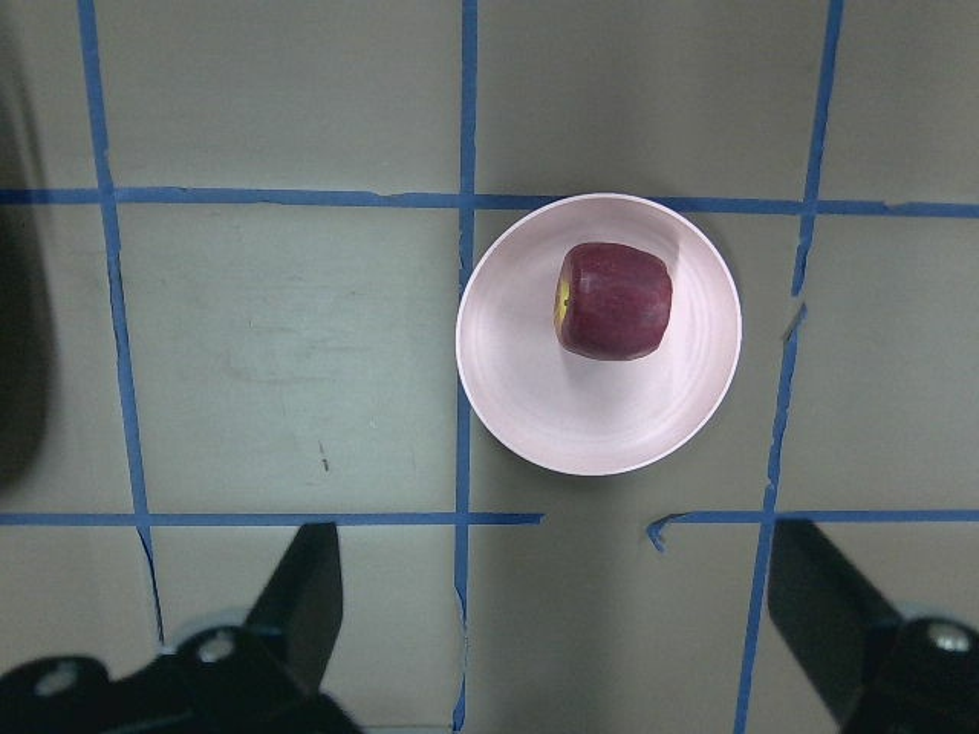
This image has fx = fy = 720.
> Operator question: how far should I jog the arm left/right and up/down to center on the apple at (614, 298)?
Right: 0.050 m; up: 0.021 m
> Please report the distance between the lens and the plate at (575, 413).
0.528 m
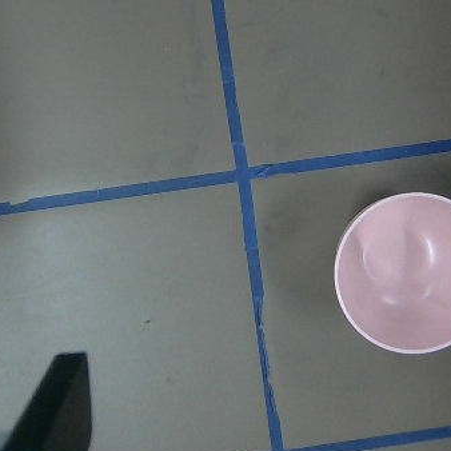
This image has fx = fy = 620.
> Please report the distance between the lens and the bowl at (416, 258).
0.505 m
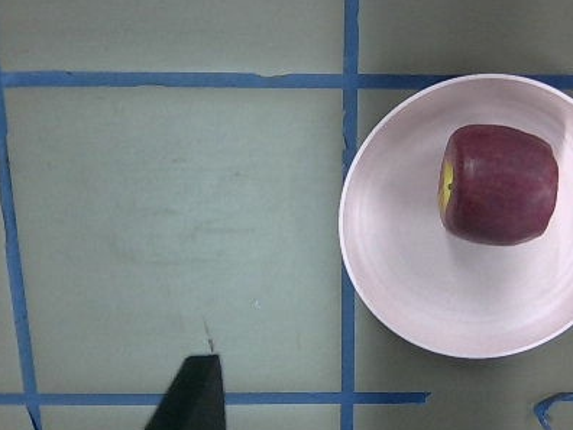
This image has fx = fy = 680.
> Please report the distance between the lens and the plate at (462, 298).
0.497 m
